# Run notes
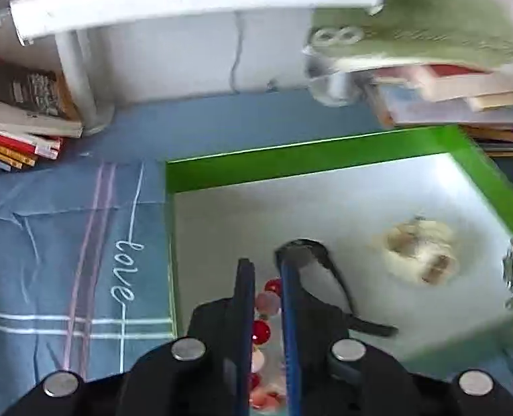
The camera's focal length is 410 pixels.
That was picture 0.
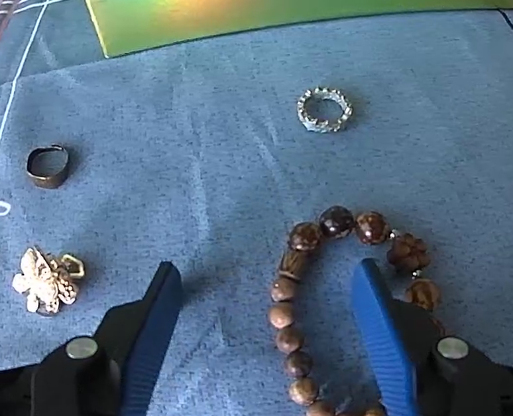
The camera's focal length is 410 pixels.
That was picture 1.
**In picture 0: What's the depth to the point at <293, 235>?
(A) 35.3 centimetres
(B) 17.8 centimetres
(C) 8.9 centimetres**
A

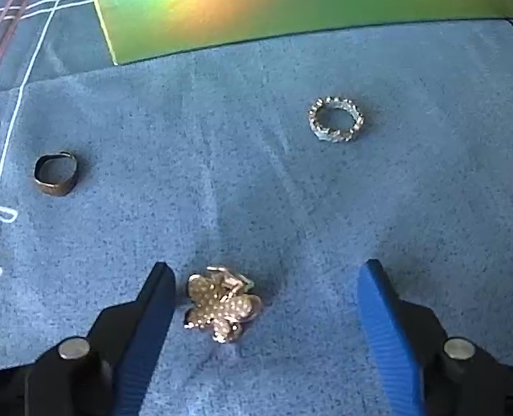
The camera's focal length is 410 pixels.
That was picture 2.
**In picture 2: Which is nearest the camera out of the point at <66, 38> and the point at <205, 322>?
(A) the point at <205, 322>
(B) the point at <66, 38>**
A

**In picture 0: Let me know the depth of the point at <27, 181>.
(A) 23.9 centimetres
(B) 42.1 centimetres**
B

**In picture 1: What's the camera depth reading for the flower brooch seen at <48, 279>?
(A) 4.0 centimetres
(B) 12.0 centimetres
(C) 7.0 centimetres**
B

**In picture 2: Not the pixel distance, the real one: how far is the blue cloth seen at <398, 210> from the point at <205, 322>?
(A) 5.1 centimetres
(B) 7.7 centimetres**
B

